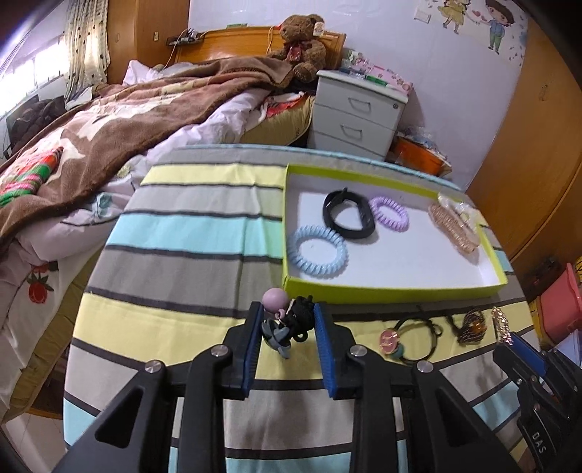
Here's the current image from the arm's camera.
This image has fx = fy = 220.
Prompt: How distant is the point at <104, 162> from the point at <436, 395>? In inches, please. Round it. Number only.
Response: 23

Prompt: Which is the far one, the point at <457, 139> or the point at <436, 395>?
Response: point at <457, 139>

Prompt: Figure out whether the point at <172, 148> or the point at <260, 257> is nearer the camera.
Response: point at <260, 257>

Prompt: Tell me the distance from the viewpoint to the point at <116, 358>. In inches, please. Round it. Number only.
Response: 5

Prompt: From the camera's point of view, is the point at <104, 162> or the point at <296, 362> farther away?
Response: point at <104, 162>

